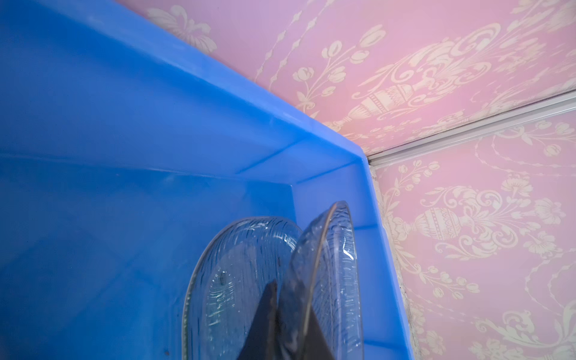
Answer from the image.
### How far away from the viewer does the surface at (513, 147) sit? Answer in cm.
Roughly 46.9 centimeters.

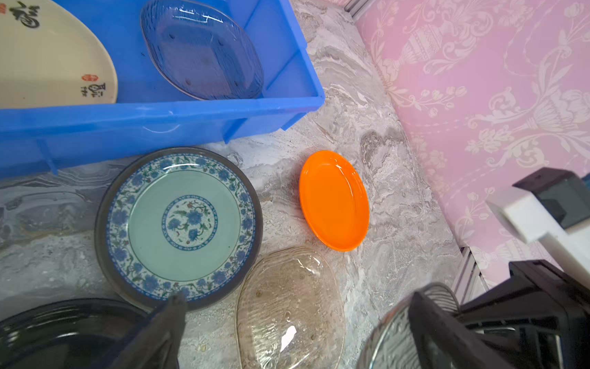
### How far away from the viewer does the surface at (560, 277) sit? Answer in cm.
Roughly 18.2 centimeters.

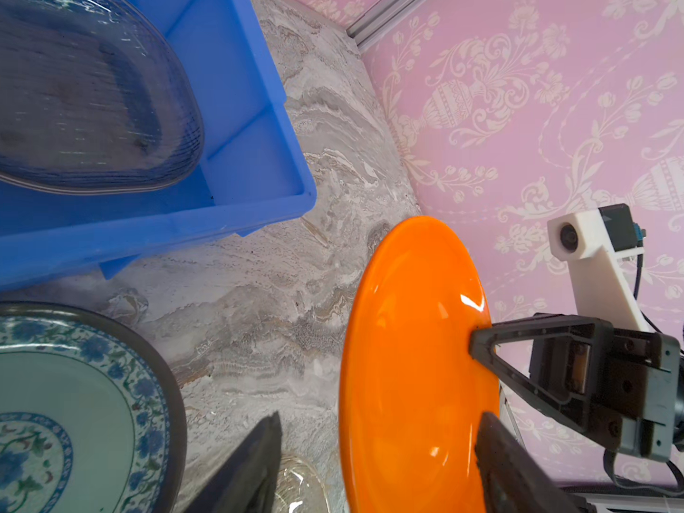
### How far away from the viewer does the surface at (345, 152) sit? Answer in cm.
Roughly 47.1 centimeters.

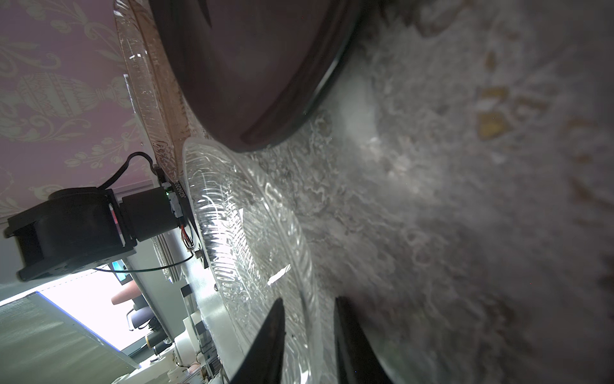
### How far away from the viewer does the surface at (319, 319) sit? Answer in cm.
Roughly 11.6 centimeters.

